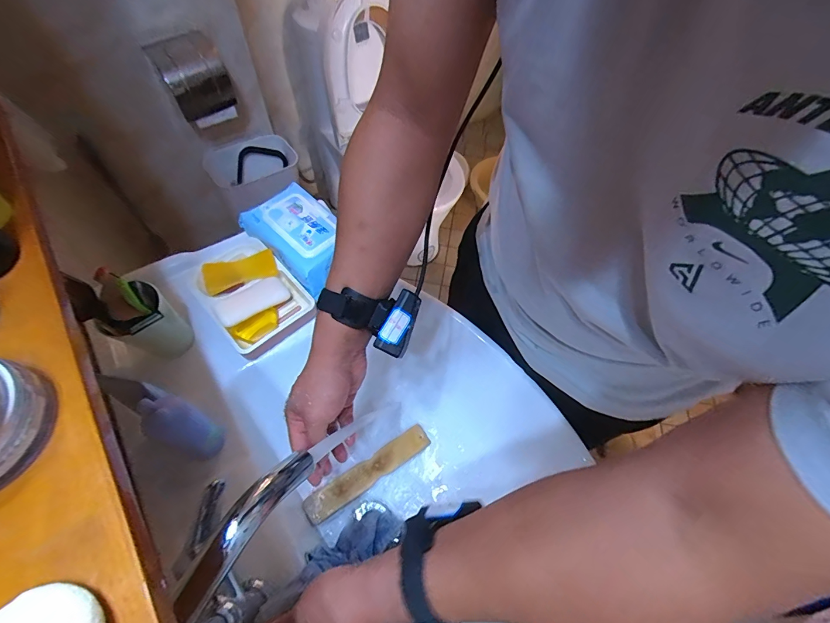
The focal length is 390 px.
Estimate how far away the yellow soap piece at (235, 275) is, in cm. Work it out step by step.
Endpoints: (202, 281), (276, 262)
Real size ≈ 11.5 cm
Apparent size = √((276 − 202)² + (281 − 262)²) = 76 px
Depth = focal length × real size / apparent size = 390 × 11.5 / 76 = 59.0 cm
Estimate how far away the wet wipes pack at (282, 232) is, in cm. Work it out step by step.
Endpoints: (241, 213), (321, 292)
Real size ≈ 17.4 cm
Apparent size = √((321 − 241)² + (292 − 213)²) = 112 px
Depth = focal length × real size / apparent size = 390 × 17.4 / 112 = 60.6 cm
